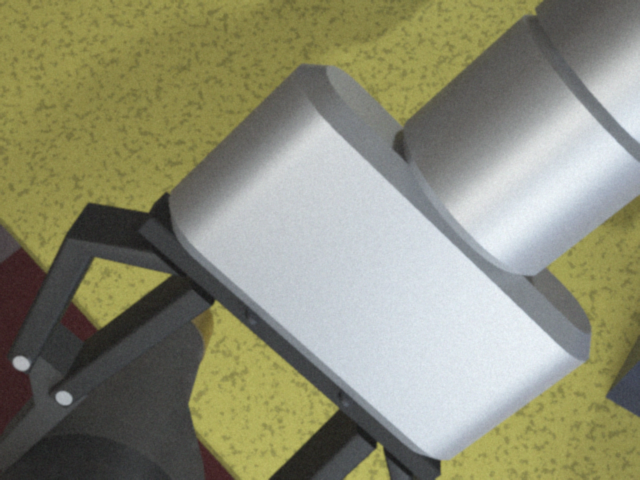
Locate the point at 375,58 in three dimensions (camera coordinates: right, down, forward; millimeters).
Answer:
(38, -125, 770)

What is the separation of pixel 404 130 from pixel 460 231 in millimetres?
30

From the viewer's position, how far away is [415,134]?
0.872 ft

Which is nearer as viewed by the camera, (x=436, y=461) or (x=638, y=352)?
(x=436, y=461)

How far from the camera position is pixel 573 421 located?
0.67m

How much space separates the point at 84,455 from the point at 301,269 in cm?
9.1

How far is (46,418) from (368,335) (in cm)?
9.7

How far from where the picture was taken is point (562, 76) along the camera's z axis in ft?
0.80

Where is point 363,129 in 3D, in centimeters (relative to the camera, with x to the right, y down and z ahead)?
(1.0, -2.6, 26.3)

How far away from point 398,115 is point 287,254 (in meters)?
0.49

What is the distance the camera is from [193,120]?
2.451ft

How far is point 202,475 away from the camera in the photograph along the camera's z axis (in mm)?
353

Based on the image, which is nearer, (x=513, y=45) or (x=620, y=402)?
(x=513, y=45)

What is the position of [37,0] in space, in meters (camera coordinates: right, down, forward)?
(-0.197, -0.167, 0.783)

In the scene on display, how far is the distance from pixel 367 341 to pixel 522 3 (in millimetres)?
557

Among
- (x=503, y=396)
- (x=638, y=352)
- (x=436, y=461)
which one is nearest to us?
(x=503, y=396)

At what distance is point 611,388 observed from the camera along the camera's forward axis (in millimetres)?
668

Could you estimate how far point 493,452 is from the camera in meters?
0.66

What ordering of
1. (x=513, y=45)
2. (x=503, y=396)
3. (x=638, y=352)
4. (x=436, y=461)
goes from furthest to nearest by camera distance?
(x=638, y=352) → (x=436, y=461) → (x=503, y=396) → (x=513, y=45)

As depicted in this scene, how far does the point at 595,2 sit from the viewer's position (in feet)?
0.80

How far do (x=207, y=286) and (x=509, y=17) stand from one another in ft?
1.80

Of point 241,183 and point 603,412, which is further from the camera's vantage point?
point 603,412

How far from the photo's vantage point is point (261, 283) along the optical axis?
0.920 ft
